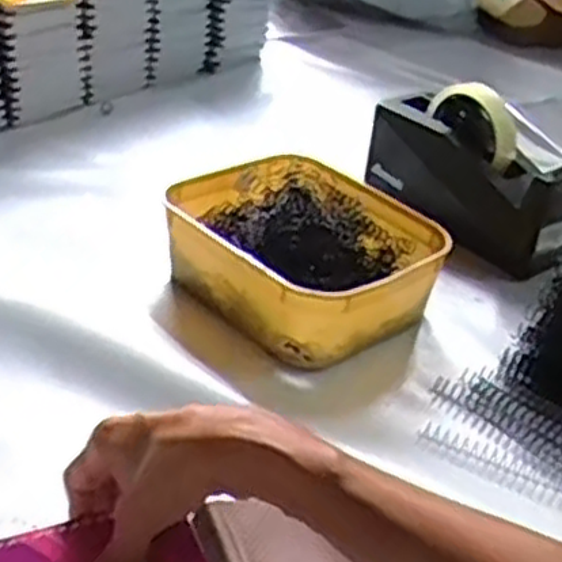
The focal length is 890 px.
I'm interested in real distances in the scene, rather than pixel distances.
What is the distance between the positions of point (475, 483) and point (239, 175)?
1.083 ft

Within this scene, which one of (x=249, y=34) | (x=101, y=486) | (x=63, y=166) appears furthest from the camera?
(x=249, y=34)

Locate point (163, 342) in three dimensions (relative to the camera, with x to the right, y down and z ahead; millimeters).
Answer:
(-82, 43, 628)

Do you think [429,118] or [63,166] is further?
[63,166]

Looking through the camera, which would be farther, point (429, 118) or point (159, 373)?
point (429, 118)

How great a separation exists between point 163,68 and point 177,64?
0.073 ft

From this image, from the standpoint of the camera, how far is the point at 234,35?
112.0 cm

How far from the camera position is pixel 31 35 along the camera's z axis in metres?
0.897

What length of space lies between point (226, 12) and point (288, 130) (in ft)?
0.544

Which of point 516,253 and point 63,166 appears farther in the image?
point 63,166

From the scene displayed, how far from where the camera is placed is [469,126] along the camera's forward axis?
2.588 ft

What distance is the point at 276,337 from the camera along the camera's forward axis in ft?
2.072

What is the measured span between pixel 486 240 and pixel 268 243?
22.4cm

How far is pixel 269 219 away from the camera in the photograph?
2.215ft

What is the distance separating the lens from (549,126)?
105.1cm

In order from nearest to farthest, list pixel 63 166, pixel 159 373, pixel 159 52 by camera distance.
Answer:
1. pixel 159 373
2. pixel 63 166
3. pixel 159 52

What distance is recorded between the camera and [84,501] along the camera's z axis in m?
0.467

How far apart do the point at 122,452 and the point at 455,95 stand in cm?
51.9

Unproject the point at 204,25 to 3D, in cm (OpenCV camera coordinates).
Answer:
(-9.5, -31.7, 108.9)

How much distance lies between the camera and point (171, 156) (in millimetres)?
999

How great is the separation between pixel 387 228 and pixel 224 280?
150mm

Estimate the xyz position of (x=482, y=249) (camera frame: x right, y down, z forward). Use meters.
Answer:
(0.180, -0.029, 0.790)

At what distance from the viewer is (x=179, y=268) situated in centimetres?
70.2
